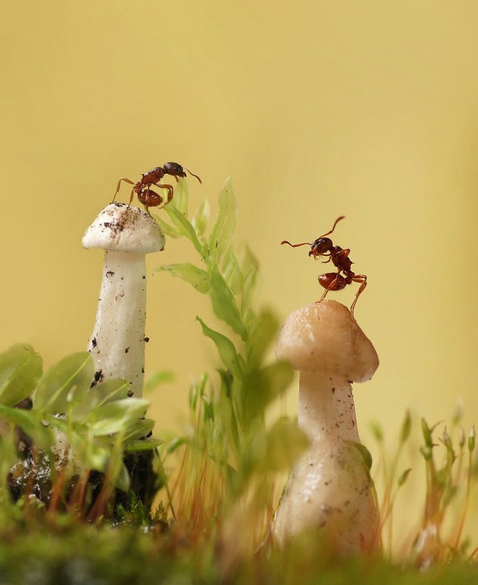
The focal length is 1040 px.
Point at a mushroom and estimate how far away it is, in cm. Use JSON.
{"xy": [328, 430], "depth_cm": 6.8}
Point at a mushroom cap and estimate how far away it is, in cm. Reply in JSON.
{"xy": [327, 342], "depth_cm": 6.6}
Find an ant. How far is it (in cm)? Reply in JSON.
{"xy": [337, 262], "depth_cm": 7.3}
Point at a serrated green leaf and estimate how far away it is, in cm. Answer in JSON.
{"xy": [223, 223], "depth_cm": 7.6}
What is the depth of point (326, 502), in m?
0.07
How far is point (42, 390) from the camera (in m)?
0.07
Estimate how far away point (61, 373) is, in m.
0.07
